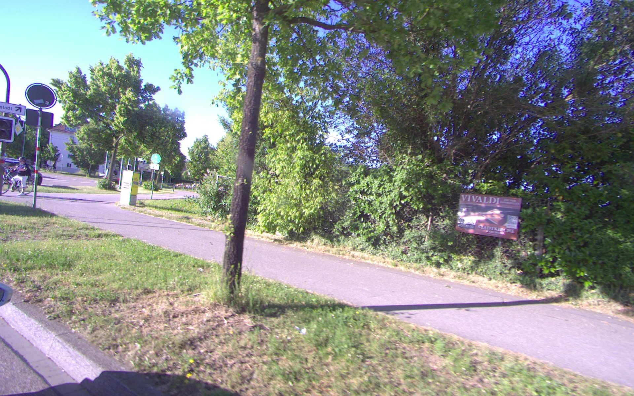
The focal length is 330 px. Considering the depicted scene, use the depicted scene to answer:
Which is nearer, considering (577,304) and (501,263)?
(577,304)

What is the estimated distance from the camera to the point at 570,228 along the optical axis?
622cm

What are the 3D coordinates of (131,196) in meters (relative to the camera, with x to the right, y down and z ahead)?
(-8.15, -0.42, 14.20)

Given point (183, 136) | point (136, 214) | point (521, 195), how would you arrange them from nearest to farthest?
point (521, 195)
point (136, 214)
point (183, 136)

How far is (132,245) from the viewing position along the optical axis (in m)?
6.44

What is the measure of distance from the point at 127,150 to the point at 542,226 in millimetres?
30384

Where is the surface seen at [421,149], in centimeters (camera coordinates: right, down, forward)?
(255, -137, 806)

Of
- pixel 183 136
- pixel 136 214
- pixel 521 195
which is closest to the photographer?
pixel 521 195

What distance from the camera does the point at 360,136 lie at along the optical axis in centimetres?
977

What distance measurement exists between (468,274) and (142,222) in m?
9.50

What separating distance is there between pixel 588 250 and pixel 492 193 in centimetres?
203

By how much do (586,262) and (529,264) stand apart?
2.99 feet

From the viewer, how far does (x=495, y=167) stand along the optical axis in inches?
299

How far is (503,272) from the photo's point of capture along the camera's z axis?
671 centimetres

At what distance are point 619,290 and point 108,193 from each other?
1060 inches

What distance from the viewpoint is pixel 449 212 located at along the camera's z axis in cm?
723

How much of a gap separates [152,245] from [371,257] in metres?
4.93

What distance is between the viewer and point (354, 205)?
9.07m

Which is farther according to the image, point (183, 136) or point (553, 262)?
point (183, 136)

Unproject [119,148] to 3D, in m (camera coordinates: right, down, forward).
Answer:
(-16.41, -4.59, 26.88)

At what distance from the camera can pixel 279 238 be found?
9.43 meters

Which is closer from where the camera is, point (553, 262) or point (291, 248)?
point (553, 262)

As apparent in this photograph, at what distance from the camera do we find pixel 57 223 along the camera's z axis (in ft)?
26.3
